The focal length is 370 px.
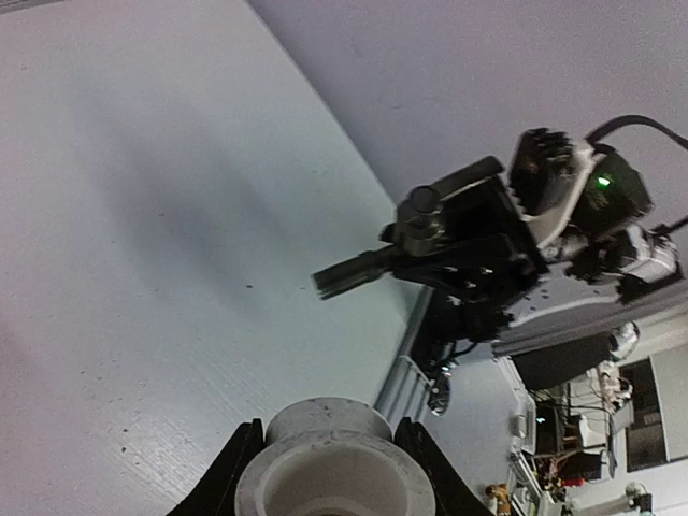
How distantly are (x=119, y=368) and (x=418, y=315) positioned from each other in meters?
0.490

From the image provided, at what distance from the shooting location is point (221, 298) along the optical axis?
37.2 cm

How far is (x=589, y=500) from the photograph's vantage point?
296.3 cm

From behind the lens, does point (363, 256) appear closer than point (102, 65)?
Yes

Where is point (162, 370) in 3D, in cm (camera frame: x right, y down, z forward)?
(-15.8, 10.9, 29.8)

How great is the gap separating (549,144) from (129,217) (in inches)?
14.00

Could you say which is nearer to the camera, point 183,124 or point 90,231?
point 90,231

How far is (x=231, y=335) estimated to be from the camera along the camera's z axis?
36.5cm

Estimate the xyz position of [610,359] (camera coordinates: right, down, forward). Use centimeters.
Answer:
(128.6, 50.5, 132.8)

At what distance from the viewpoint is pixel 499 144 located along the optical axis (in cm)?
59.5

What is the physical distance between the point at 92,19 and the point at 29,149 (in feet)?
0.717

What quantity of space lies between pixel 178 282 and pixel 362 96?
0.491 metres

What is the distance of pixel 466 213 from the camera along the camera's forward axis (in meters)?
0.235

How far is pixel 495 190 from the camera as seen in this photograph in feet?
0.728

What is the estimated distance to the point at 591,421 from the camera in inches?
127.10

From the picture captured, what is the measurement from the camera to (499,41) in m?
0.498

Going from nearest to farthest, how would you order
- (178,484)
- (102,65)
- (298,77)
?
(178,484), (102,65), (298,77)

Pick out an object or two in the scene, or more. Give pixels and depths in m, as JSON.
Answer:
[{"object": "white fitting", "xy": [333, 478], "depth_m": 0.065}]
